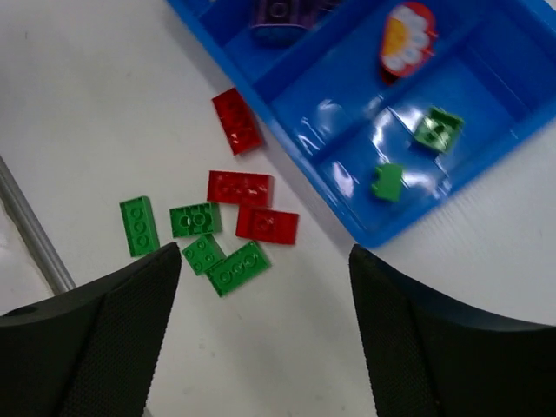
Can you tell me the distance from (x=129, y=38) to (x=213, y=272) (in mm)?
285

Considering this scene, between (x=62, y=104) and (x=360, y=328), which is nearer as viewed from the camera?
(x=360, y=328)

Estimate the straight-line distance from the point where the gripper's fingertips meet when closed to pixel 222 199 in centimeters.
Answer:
20.5

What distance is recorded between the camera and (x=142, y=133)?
1.268 feet

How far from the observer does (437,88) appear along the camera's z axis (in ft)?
1.029

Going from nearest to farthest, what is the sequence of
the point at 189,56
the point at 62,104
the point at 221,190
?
the point at 221,190 → the point at 189,56 → the point at 62,104

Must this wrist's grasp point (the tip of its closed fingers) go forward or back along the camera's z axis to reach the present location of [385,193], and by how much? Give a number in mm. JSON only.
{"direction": "forward", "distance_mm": 145}

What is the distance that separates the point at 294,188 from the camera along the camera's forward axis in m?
0.349

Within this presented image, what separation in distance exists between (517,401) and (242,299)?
0.326 metres

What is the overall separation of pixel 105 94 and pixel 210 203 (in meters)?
0.195

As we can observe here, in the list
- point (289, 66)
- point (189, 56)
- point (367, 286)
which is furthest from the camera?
point (189, 56)

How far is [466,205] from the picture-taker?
0.314 meters

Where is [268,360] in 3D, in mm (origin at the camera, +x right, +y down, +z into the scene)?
(-10, 153, 355)

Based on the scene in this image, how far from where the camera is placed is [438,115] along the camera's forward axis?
0.971ft

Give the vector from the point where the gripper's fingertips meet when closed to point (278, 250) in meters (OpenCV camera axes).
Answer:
(0.006, 0.022, 0.203)

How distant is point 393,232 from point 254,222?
0.467 feet

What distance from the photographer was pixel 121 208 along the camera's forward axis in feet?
1.245

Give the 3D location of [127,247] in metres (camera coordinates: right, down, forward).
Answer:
(-0.174, 0.039, 0.390)

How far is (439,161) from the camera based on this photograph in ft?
1.028

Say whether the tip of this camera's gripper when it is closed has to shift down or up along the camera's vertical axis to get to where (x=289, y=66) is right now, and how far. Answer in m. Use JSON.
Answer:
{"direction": "up", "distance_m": 0.150}

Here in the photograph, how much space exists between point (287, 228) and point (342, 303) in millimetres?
93

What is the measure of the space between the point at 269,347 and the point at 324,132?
22.8 cm

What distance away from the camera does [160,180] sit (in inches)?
15.01

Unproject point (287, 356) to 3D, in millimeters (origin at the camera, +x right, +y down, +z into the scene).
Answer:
(10, 148, 351)

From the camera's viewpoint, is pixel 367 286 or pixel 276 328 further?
pixel 276 328

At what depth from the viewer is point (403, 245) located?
12.84 inches

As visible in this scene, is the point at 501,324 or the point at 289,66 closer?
the point at 501,324
